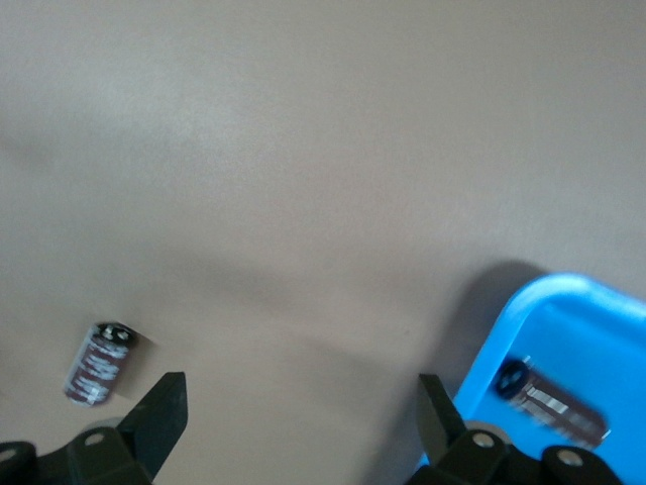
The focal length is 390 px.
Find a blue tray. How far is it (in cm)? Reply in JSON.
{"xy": [579, 330], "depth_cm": 25.9}
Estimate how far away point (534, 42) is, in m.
0.240
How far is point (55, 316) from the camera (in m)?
0.271
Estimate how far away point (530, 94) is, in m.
0.244
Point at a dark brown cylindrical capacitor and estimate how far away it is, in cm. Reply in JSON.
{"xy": [108, 343], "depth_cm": 24.5}
